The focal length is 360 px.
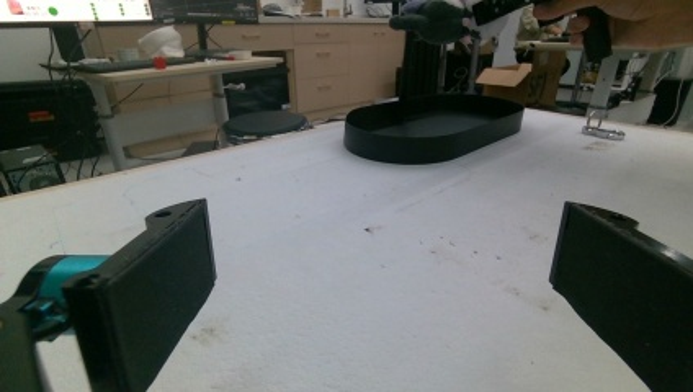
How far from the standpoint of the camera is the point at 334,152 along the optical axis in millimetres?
416

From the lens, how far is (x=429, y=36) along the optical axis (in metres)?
0.440

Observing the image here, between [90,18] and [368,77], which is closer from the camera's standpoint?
[90,18]

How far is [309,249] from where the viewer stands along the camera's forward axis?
23.9 cm

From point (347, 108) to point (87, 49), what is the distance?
191.7 centimetres

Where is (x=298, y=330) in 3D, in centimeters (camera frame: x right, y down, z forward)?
(-2.4, 6.7, 17.5)

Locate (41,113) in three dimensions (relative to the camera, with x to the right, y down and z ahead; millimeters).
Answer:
(-1751, -474, 2019)

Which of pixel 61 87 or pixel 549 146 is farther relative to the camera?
pixel 61 87

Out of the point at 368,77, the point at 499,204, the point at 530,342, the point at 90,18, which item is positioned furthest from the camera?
the point at 368,77

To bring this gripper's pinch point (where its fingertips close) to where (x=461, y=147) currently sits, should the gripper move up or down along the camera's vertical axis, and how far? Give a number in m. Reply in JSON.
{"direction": "up", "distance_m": 0.061}

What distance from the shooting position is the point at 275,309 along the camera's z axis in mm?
188

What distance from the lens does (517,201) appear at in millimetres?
299

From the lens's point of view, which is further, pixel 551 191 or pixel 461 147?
pixel 461 147

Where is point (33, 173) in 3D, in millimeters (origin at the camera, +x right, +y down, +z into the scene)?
(-1149, -81, 1290)

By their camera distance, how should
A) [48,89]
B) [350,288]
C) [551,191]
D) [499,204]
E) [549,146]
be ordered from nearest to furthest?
1. [350,288]
2. [499,204]
3. [551,191]
4. [549,146]
5. [48,89]

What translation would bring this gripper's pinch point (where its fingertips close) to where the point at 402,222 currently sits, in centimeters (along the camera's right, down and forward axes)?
(3.3, 1.3, 15.5)

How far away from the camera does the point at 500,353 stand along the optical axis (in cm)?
16.1

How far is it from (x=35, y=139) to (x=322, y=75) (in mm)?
1964

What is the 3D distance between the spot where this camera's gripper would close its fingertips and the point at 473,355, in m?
0.094

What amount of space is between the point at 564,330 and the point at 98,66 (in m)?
1.582

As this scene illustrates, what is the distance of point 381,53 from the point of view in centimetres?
323.1

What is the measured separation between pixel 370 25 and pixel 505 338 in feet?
10.718

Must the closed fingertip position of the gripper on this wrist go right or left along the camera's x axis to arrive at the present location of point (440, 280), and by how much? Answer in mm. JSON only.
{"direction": "right", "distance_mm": 46}

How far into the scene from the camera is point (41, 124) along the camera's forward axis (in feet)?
6.689

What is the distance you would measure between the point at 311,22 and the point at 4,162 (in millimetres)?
2102

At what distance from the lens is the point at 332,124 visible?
53.6cm

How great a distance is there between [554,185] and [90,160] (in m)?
2.631
